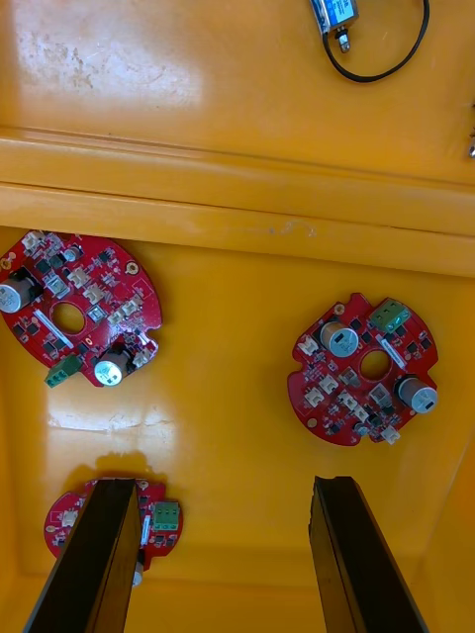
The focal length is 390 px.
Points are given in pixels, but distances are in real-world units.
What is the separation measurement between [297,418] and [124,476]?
0.402 feet

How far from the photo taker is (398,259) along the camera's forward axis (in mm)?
146

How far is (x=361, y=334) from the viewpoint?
0.719ft

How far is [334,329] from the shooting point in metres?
0.20

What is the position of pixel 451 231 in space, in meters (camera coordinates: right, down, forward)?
(0.083, -0.028, 0.143)

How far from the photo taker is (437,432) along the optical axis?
0.824 feet

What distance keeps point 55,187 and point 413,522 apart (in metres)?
0.31

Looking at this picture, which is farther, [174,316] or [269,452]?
[269,452]

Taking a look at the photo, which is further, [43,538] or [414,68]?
[43,538]

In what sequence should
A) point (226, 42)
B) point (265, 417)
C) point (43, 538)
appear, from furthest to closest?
point (43, 538) → point (265, 417) → point (226, 42)

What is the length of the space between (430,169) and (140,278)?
15.8 centimetres

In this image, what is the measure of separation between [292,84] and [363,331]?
13.3 cm

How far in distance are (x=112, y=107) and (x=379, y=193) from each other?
0.13 metres

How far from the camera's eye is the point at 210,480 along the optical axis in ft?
0.85

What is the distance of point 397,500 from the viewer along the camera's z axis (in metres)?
0.27

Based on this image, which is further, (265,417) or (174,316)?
(265,417)

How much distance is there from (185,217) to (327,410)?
14.7 cm

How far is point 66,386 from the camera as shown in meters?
0.23

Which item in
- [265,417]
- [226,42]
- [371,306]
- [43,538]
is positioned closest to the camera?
[226,42]

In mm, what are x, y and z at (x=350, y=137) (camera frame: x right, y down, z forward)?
(61, -83, 191)

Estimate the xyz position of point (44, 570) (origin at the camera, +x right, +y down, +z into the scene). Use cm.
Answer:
(-13.8, 19.7, 28.8)

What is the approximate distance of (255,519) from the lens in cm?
27.4

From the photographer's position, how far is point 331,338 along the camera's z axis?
0.653 ft
